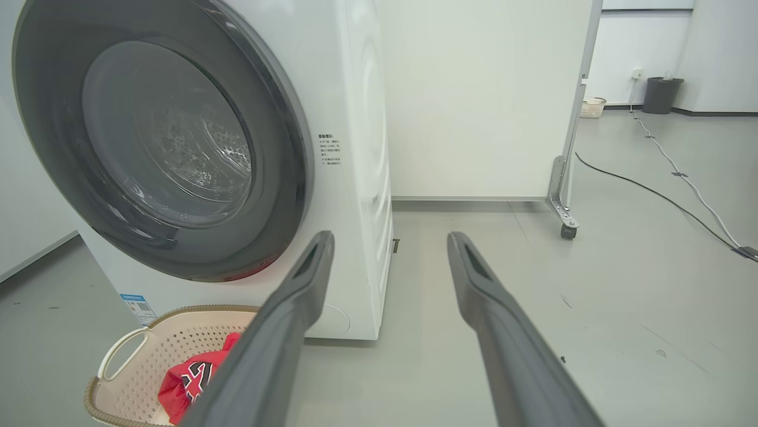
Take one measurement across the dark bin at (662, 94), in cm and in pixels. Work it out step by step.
Physical span ≈ 21.8 cm
Edges: (645, 92), (674, 97)
Span in pixels = √((674 - 645)² + (97 - 92)²) = 29 px
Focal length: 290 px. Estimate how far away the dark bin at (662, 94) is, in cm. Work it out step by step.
Depth = focal length · physical span / span in pixels = 290 · 21.8 / 29 = 218.0 cm
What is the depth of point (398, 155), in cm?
101.1
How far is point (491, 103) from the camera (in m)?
0.864
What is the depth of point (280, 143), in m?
0.364
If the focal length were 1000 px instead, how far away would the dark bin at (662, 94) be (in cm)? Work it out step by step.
Depth = focal length · physical span / span in pixels = 1000 · 21.8 / 29 = 751.7 cm
